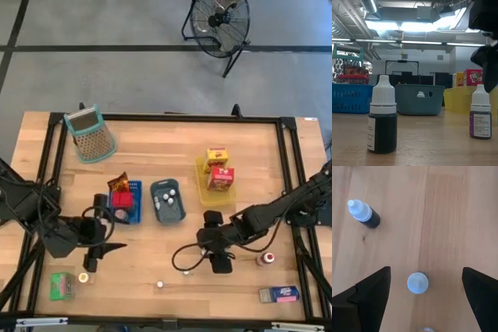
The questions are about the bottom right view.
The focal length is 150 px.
How far must I push the gripper forward so the fingertips line up with the white-capped dropper bottle at (x=417, y=282)?
About 0.2 inches

pointing at the white-capped dropper bottle at (x=417, y=282): required horizontal and vertical move
Left by 0.3 inches; down by 0.4 inches

